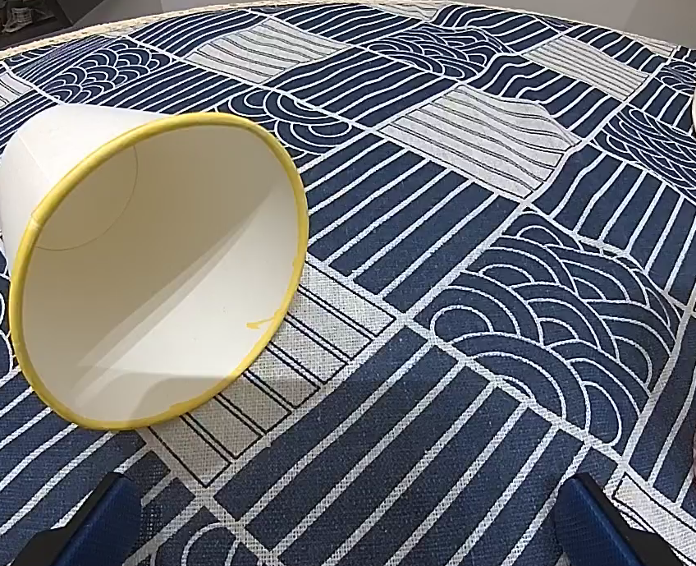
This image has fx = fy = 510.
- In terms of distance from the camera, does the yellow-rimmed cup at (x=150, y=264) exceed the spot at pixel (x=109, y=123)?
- Yes
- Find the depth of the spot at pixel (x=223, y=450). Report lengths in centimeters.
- It's about 11.8 cm away.
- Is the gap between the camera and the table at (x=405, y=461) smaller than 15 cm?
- Yes
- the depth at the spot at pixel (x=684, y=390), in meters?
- The camera is 0.129 m from the spot at pixel (x=684, y=390).
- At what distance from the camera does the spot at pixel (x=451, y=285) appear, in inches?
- The spot at pixel (x=451, y=285) sits about 6.1 in away.
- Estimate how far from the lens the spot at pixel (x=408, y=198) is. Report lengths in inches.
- It's 7.2 in away.
